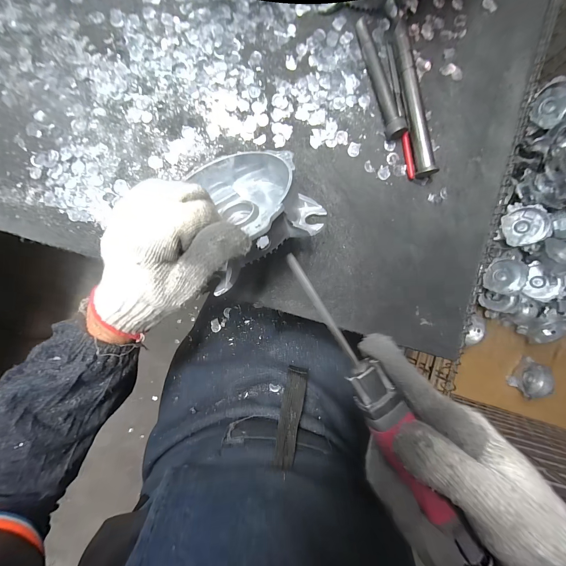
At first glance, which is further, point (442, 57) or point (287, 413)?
point (442, 57)

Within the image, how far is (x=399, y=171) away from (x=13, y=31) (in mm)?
490

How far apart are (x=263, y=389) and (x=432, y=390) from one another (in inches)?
8.74

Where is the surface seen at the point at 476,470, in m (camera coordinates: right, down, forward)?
(0.116, 0.112, 0.154)

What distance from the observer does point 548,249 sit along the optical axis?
34.67 inches

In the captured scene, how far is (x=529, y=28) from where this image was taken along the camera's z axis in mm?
341

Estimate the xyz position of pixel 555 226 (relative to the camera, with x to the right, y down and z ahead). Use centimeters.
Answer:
(92.6, -19.1, 87.4)

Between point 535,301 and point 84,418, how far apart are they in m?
1.294

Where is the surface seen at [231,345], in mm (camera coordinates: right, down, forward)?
(-74, 90, 372)

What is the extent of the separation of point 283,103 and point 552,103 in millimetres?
1091

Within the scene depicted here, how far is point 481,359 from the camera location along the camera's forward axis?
1013mm

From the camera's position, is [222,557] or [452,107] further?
[452,107]

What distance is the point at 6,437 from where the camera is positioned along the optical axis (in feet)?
0.698

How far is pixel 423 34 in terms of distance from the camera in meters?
0.333

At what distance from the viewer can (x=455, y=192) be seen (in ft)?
1.071

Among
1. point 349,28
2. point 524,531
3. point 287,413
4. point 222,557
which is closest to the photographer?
point 524,531

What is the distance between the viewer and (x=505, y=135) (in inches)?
13.16

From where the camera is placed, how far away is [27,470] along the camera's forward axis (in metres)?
0.223

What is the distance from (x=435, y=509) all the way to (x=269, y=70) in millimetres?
455

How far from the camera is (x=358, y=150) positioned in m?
0.322

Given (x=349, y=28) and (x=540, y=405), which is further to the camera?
(x=540, y=405)

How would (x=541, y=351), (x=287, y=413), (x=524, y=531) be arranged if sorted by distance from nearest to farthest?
1. (x=524, y=531)
2. (x=287, y=413)
3. (x=541, y=351)

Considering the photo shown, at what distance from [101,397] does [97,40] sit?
405 millimetres
